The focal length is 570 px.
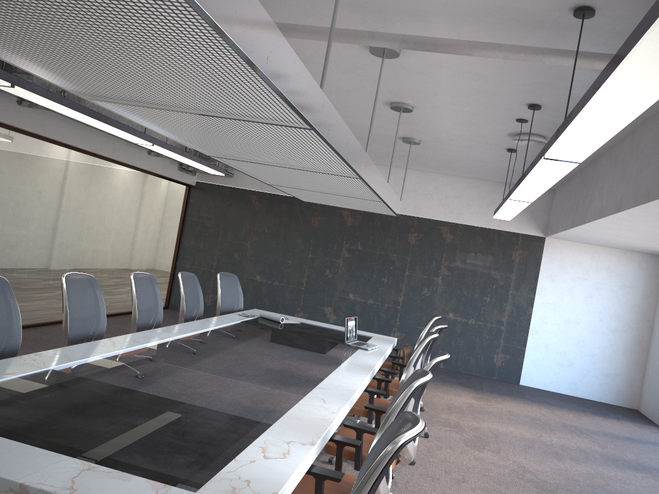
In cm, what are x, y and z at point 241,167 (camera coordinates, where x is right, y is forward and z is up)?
(-83, 540, 75)

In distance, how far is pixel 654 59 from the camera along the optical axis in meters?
1.74

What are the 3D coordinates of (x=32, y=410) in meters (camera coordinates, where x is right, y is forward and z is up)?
(-1.35, 2.59, -0.74)

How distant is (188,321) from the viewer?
20.4 feet

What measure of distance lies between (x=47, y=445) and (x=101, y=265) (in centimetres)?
693

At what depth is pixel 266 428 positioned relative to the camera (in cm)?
291

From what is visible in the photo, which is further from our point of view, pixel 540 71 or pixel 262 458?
pixel 540 71

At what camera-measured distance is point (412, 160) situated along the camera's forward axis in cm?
928

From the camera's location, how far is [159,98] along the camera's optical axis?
2.95m

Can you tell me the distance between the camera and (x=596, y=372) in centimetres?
945

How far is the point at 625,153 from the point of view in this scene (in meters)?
5.65

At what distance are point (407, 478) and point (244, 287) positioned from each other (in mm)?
6656

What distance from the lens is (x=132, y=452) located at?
2.33 meters

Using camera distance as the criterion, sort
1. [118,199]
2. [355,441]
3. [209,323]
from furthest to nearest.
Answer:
[118,199] → [209,323] → [355,441]

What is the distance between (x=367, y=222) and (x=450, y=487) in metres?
6.26

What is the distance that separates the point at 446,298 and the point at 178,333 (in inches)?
239

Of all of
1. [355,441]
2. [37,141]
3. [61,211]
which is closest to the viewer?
[355,441]

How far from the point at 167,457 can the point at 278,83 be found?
1.58 metres

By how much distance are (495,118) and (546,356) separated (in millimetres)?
5227

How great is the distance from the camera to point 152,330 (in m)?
4.86

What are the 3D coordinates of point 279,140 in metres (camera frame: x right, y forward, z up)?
(-0.31, 3.55, 0.66)

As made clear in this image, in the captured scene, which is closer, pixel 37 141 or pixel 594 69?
pixel 594 69

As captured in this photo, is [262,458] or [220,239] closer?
[262,458]
